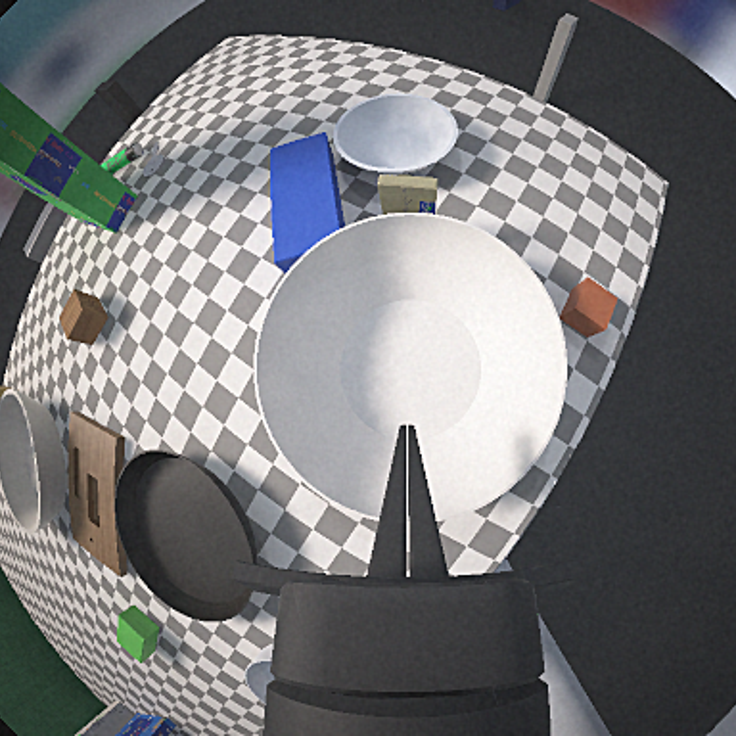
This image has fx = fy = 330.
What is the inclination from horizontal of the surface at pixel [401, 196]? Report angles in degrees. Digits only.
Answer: 89
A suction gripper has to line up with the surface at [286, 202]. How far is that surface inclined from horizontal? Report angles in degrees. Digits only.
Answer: 0
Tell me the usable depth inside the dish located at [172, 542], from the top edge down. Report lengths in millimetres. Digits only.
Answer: 17
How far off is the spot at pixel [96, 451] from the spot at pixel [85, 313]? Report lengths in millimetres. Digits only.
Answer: 111
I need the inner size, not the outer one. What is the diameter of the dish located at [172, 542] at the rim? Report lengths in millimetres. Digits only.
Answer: 125
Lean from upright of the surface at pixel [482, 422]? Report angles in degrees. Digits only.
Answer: 50
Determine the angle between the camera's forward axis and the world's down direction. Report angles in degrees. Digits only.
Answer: 10
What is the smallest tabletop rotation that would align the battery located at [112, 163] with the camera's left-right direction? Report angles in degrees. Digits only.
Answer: 8
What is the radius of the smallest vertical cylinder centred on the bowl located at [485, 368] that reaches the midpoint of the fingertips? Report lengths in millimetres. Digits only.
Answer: 28
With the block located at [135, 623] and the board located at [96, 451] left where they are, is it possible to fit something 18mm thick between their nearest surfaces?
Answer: yep
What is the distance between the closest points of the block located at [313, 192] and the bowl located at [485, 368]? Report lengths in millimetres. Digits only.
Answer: 8
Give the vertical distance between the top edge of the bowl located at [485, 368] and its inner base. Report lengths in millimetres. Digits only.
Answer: 38
